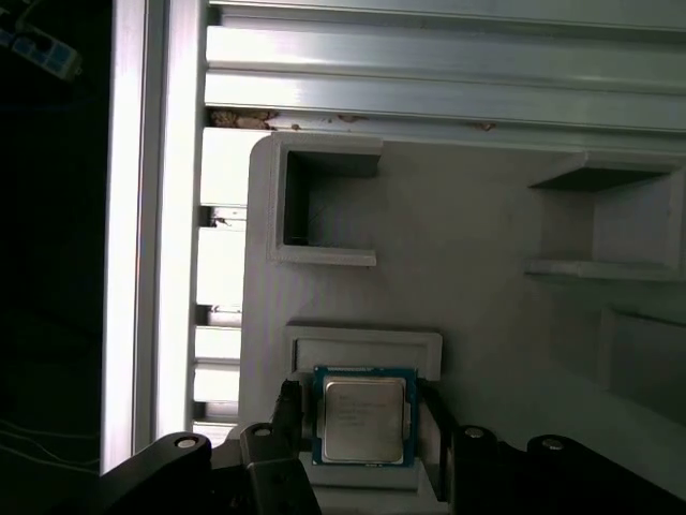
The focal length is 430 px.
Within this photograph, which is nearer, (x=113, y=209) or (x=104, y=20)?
(x=113, y=209)

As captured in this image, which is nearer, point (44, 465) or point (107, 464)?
point (107, 464)

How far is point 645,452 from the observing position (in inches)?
6.64

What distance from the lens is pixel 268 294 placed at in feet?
0.545

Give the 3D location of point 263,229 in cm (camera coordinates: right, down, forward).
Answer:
(-3.0, -1.4, 16.6)

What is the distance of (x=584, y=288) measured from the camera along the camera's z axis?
0.165 metres

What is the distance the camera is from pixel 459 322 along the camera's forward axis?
6.54 inches

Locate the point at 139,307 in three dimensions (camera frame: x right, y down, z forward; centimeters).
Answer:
(-8.2, 1.7, 17.2)

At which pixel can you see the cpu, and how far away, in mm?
[363,417], 153 mm

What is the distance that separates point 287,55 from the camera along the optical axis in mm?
170

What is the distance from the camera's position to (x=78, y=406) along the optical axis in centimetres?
103.3

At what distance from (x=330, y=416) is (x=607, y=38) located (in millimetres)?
184

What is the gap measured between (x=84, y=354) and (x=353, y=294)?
1086mm

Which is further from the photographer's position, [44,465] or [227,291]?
[44,465]

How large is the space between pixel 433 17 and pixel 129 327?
0.175 metres

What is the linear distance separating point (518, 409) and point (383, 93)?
0.137 metres

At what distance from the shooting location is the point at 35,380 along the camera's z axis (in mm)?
1032

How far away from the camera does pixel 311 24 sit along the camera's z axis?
0.170 metres
